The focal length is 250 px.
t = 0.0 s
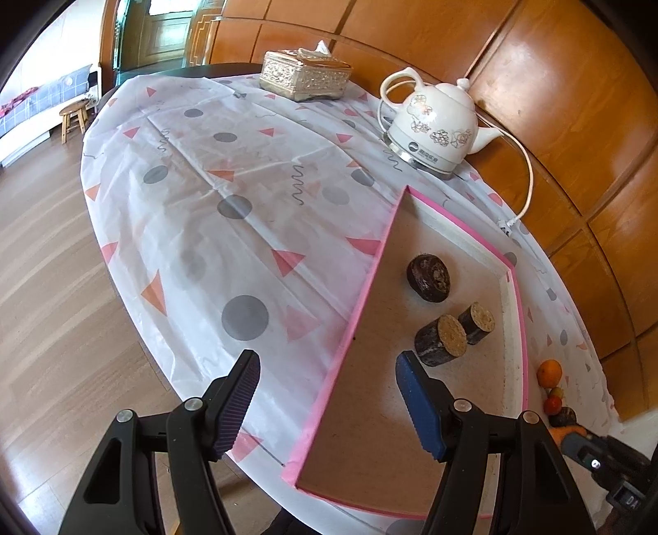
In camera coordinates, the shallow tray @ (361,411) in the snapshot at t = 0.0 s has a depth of 0.143 m.
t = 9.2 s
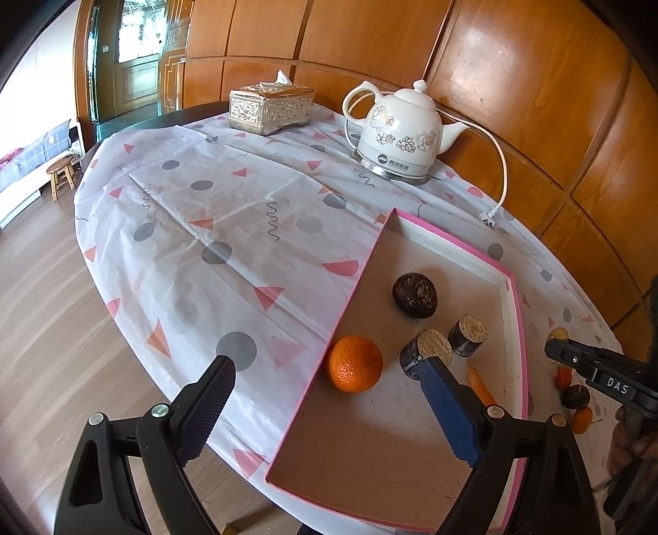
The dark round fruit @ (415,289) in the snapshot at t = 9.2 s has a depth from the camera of 0.211 m.
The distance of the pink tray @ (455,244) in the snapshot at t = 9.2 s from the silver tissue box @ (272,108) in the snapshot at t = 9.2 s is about 0.416 m.
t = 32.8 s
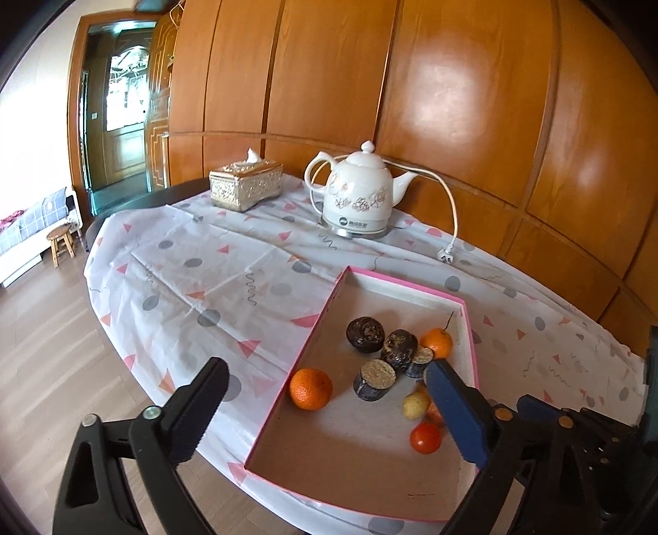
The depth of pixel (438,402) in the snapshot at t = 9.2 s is 0.085 m.
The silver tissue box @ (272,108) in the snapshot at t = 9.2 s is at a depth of 0.399 m.
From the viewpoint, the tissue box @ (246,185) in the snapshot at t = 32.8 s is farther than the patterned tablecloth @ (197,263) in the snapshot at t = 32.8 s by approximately 0.153 m.
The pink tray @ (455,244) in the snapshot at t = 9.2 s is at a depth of 0.280 m.
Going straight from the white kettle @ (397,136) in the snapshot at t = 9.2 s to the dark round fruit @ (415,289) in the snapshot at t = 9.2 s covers 0.286 m.
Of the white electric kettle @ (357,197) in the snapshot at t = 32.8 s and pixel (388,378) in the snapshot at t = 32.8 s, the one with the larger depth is the white electric kettle @ (357,197) in the snapshot at t = 32.8 s.
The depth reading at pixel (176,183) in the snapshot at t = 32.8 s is 1.082 m.
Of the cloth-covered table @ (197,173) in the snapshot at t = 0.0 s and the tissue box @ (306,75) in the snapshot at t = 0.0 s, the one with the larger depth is the tissue box.
